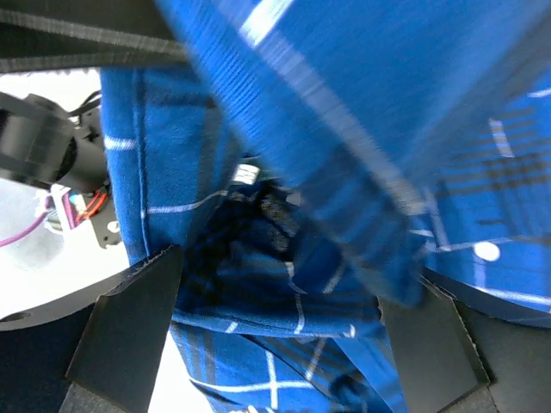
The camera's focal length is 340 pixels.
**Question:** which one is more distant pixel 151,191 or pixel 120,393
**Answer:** Pixel 151,191

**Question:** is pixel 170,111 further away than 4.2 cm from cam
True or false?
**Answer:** True

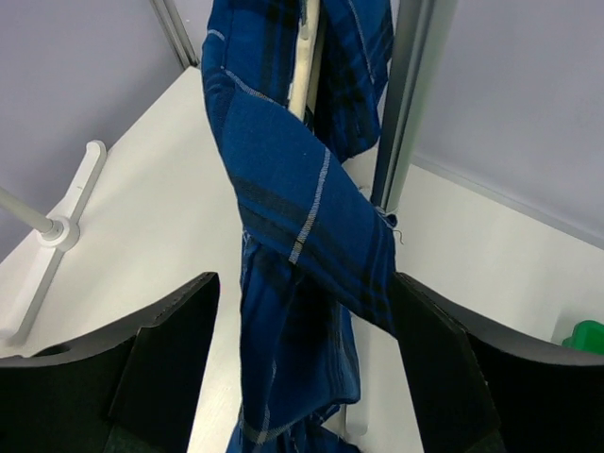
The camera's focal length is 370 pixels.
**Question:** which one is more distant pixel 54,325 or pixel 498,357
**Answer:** Pixel 54,325

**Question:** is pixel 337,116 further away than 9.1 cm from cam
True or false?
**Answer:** True

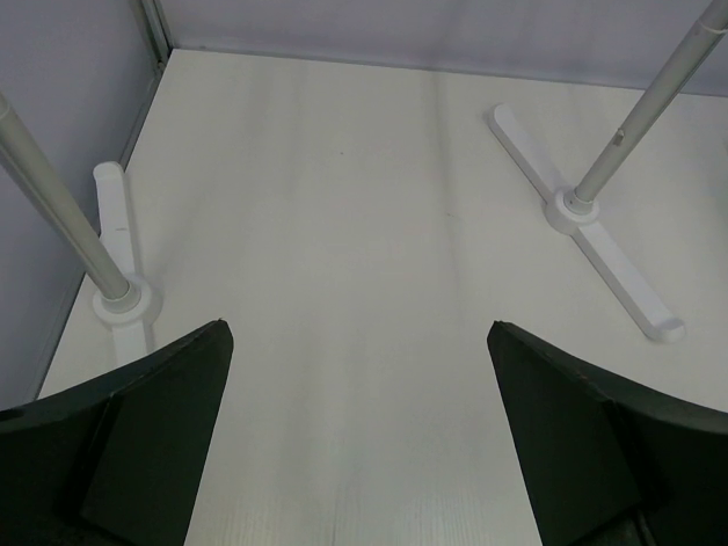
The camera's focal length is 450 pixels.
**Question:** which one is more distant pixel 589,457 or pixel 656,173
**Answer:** Pixel 656,173

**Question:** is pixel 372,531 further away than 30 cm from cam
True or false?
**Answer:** True

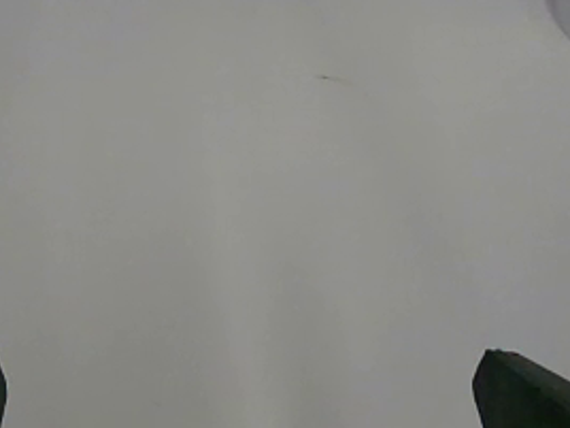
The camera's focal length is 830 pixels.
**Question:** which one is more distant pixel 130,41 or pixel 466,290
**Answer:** Pixel 130,41

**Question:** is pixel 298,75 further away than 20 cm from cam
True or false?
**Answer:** True

